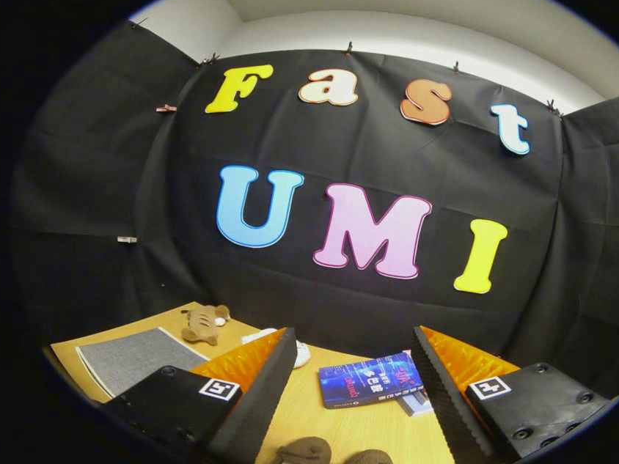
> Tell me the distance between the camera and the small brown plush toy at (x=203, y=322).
about 69.9 cm
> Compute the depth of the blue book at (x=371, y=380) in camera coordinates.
about 47.3 cm
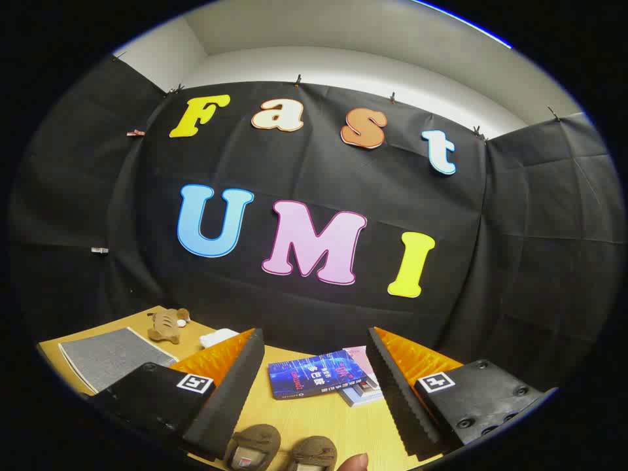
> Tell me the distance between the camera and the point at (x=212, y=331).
about 73.0 cm
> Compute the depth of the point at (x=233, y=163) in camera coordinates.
about 80.7 cm
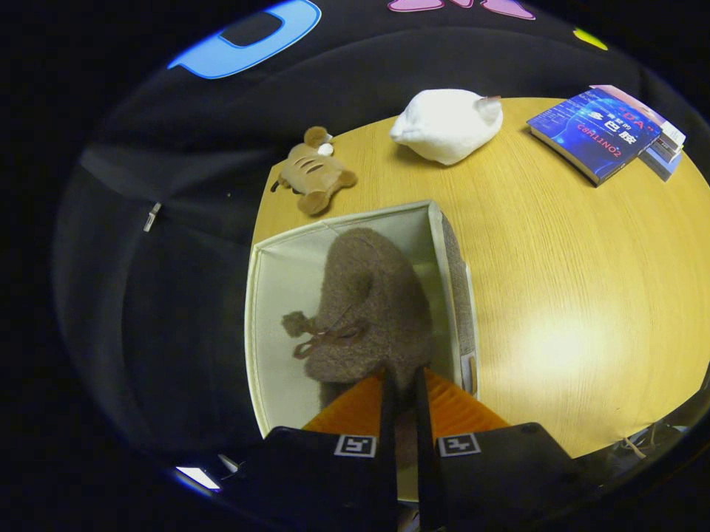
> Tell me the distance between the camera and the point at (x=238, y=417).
about 64.3 cm
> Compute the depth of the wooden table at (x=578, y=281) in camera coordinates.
about 20.3 cm
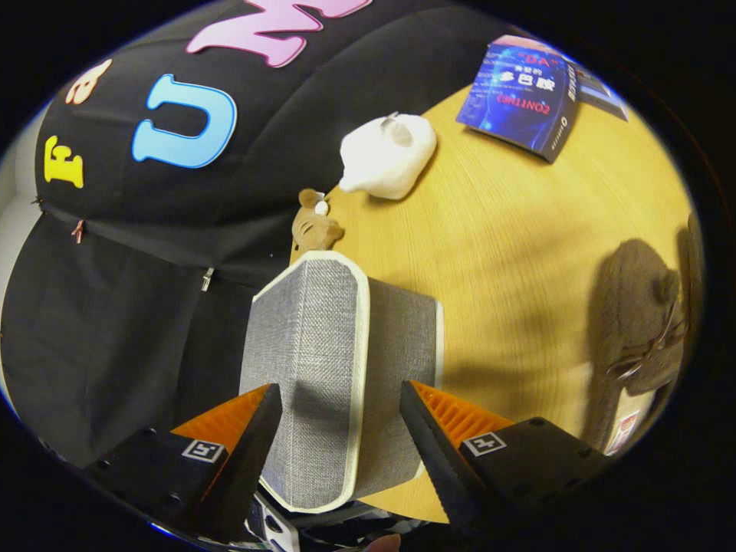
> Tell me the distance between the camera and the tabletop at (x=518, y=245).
about 23.4 cm
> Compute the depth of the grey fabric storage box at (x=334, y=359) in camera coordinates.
about 17.8 cm
